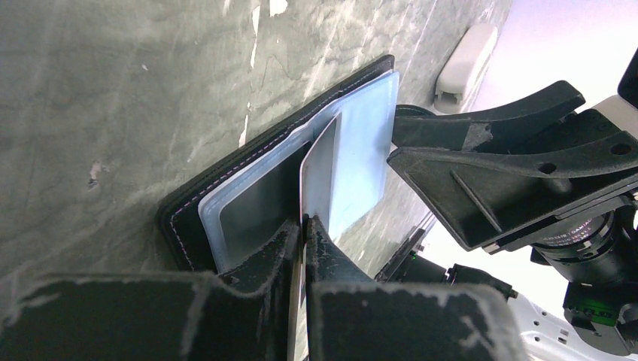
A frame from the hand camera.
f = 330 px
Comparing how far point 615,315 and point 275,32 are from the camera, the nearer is point 275,32.
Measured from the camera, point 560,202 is 17.4 centimetres away.
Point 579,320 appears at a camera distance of 25.9 centimetres.
